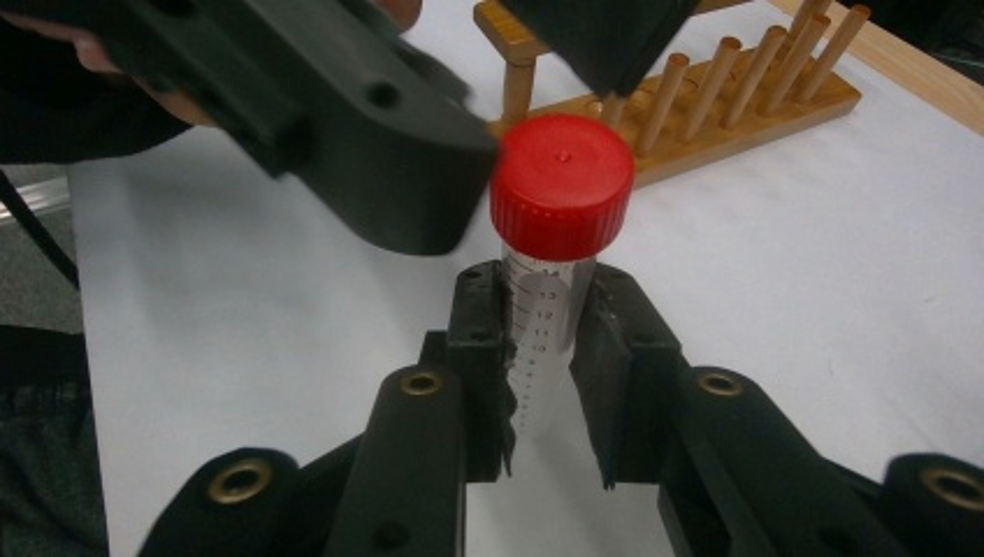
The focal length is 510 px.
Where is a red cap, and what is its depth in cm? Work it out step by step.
Position in the image: (565, 170)
Opposite edges: (543, 259), (578, 117)
Span in pixels = sqrt((578 - 543)^2 + (259 - 117)^2) = 146 px
Physical span ≈ 1.8 cm
Distance from the camera = focal length * physical span / span in pixels = 510 * 1.8 / 146 = 6.3 cm
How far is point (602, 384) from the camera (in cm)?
8.2
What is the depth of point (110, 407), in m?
0.197
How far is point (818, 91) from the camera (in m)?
0.312
